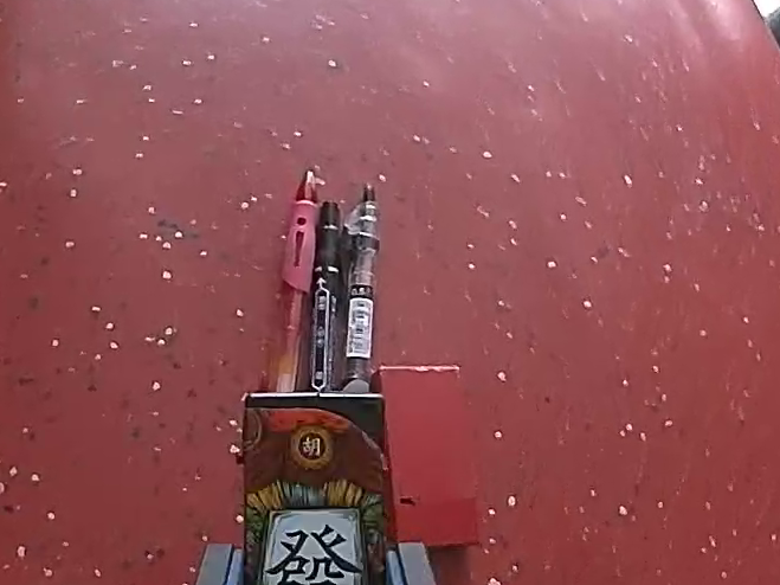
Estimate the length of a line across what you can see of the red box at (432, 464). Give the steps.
Real size ≈ 7.0 cm
Edges: (423, 366), (440, 550)
Apparent size = √((440 − 423)² + (550 − 366)²) = 185 px
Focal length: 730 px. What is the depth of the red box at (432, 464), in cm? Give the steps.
Depth = focal length × real size / apparent size = 730 × 7.0 / 185 = 27.6 cm
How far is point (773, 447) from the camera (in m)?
0.32
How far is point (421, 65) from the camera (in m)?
0.33
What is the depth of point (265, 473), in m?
0.12
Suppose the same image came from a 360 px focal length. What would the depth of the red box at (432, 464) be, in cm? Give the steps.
Depth = focal length × real size / apparent size = 360 × 7.0 / 185 = 13.6 cm
